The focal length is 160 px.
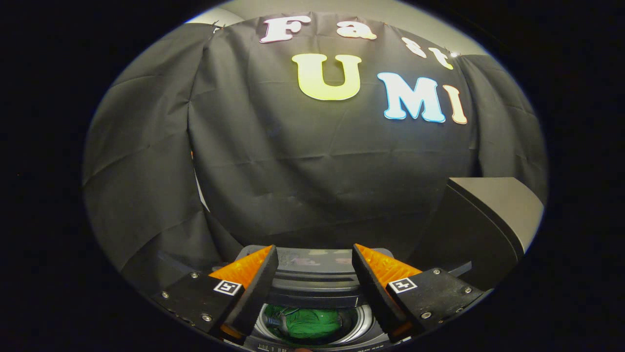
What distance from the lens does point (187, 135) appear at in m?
0.455

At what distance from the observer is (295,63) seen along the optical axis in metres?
0.510

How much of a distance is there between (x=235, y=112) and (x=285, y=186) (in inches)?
16.71

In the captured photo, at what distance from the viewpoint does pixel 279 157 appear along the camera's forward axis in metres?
0.646

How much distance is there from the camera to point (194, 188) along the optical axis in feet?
1.656

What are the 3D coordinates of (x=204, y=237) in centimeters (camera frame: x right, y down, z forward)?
(-47.4, 26.7, 51.5)

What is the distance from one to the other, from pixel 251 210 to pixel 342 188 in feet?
1.398

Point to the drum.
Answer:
(364, 319)

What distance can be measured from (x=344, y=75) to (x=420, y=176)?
68.5 cm

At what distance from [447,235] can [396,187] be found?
55.5 centimetres

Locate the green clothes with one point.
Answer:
[310, 323]

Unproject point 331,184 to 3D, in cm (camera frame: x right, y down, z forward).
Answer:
(6.8, 1.0, 70.9)

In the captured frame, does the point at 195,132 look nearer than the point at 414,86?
Yes

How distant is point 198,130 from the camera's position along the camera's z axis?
480 millimetres

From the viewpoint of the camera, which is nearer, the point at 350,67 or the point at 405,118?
the point at 350,67

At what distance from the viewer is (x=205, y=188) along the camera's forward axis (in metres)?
0.575

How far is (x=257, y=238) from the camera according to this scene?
0.718 metres

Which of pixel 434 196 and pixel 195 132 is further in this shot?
pixel 434 196

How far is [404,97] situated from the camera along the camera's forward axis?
585 mm

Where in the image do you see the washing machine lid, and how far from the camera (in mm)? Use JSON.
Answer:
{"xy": [320, 259], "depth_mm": 313}
